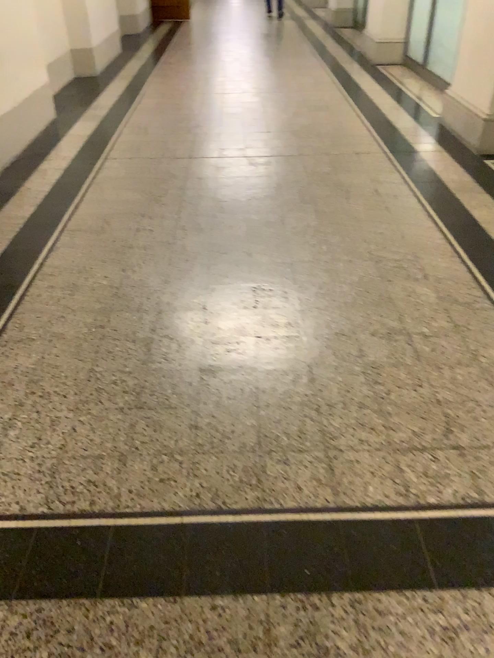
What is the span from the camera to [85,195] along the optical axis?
11.1ft

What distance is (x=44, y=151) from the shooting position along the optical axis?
13.5ft

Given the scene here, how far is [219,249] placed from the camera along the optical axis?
2.76 meters

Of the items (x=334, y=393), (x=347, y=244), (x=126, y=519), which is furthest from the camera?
(x=347, y=244)

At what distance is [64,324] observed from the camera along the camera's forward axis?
2.23 metres

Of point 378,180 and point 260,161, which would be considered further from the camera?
point 260,161

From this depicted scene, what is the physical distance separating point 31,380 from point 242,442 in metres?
0.80

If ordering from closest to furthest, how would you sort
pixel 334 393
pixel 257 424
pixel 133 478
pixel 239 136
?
pixel 133 478 < pixel 257 424 < pixel 334 393 < pixel 239 136

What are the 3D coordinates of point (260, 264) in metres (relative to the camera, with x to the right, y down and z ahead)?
(0.07, -0.27, 2.62)

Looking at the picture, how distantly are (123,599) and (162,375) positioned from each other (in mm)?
806

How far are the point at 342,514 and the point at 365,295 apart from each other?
1.13 meters

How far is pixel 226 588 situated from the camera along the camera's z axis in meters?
1.30

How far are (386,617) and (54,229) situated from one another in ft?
8.23

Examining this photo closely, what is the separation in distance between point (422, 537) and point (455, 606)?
0.19 m

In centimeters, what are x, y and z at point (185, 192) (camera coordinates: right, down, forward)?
(-38, -80, 339)

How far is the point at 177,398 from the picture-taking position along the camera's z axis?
1.85 metres

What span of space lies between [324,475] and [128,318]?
1080mm

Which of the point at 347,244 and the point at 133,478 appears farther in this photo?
the point at 347,244

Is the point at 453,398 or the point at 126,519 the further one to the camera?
the point at 453,398

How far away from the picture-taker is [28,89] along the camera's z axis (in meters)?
4.09

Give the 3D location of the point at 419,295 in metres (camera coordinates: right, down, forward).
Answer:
(0.75, -0.11, 2.37)

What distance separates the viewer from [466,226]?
2.92 metres

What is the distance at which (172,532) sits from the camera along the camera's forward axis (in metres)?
1.43
